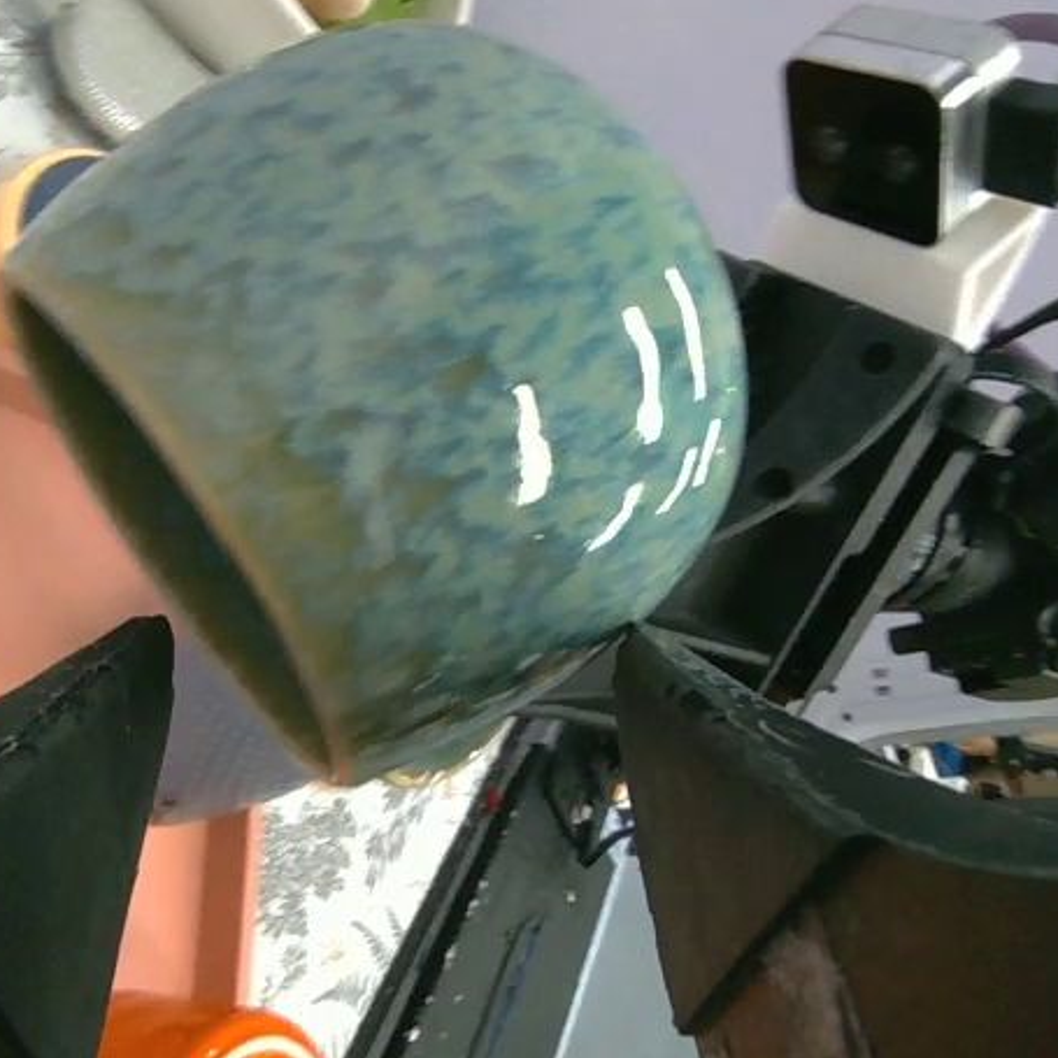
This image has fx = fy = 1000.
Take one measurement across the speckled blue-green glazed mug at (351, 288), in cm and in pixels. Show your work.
Actual size ≈ 8.3 cm
Edges: (207, 92), (608, 639)
Size in pixels = sqrt((608 - 207)^2 + (639 - 92)^2) = 678 px
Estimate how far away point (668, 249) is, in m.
0.119
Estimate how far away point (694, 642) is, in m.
0.216
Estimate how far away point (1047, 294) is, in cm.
75.3
